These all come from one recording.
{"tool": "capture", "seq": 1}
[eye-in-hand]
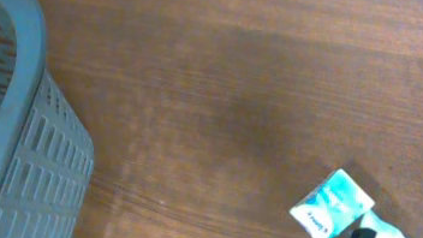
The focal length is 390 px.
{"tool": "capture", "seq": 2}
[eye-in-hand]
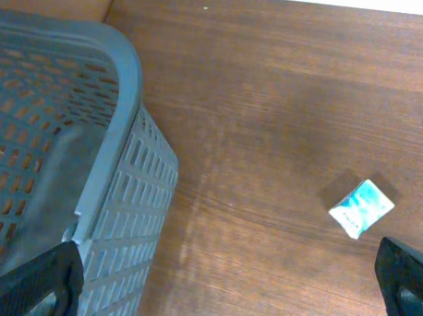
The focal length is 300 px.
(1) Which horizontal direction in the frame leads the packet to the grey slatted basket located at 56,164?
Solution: Left.
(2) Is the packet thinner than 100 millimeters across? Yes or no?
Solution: Yes.
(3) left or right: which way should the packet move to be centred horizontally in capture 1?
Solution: Left.
